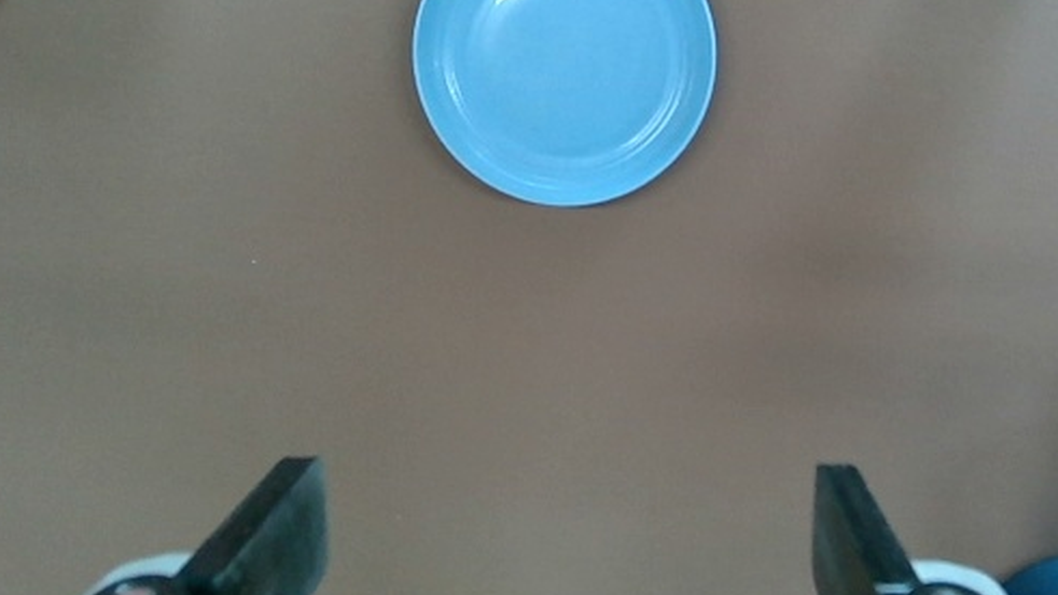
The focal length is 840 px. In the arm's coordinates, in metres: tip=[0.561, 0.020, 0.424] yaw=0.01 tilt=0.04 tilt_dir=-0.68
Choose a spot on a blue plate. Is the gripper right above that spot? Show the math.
Blue plate: at (563, 50)
Going straight down, the gripper lands at: (590, 180)
Gap right in the picture: about -0.016 m
Gap up in the picture: about 0.089 m
Picture right, in the arm's axes = (cos(yaw), sin(yaw)) = (cos(0.01), sin(0.01)) = (1.000, 0.010)
Picture up, in the arm's axes = (-sin(yaw), cos(yaw)) = (-0.010, 1.000)
Move = gap right * picture right + gap up * picture up = -0.016 * (1.000, 0.010) + 0.089 * (-0.010, 1.000) = (-0.017, 0.089) m
Target = tip + move = (0.561, 0.020) + (-0.017, 0.089) = (0.544, 0.109) m
Distance to move = sqrt((-0.017)^2 + 0.089^2) = 0.091 m
Lined up (within 0.02 m)? 0.091 >= 0.02, so no
